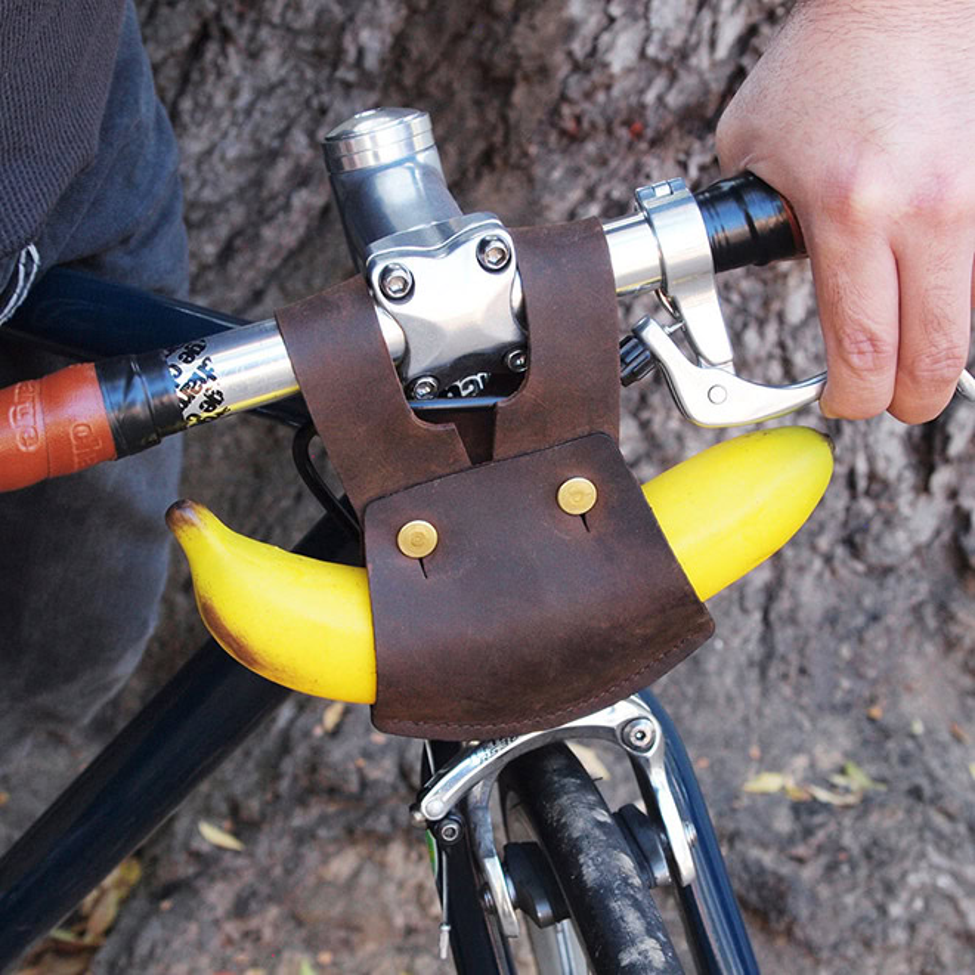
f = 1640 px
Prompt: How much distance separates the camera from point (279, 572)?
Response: around 517 millimeters

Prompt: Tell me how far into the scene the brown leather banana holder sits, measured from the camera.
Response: around 522 millimeters

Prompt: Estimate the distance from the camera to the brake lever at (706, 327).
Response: around 539 millimeters

